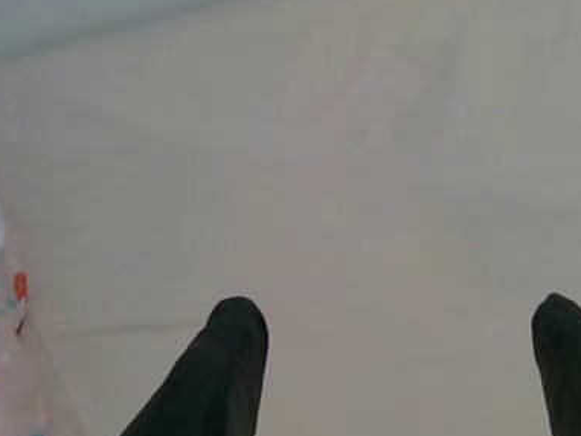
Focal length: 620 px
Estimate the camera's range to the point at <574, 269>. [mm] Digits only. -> 506
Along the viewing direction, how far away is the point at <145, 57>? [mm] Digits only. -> 826
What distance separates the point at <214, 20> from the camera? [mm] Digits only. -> 877
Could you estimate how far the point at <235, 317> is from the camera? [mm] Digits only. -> 99
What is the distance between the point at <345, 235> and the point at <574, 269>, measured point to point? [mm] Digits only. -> 200
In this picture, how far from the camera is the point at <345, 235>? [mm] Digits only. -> 562
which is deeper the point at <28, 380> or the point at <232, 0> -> point at <232, 0>
